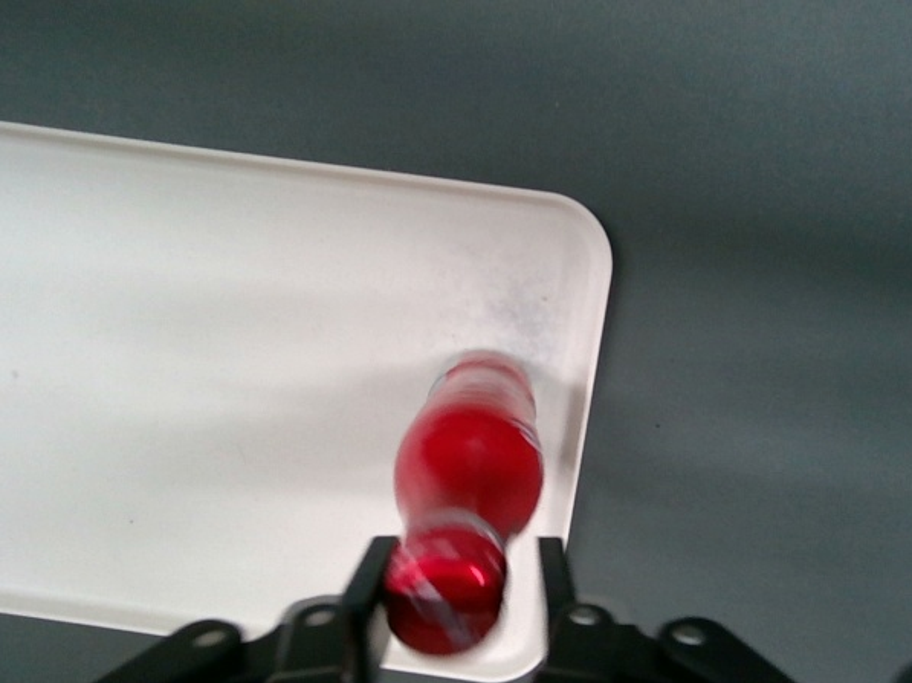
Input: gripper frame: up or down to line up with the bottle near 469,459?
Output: up
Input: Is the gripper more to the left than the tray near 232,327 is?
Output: no
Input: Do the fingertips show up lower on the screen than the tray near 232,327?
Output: yes
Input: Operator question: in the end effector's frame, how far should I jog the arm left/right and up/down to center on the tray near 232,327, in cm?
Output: 12.9cm left / 5.4cm up
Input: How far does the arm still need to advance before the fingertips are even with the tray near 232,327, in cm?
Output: 16.0cm
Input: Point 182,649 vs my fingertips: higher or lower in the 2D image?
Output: lower
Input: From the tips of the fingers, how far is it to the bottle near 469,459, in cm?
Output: 3.3cm
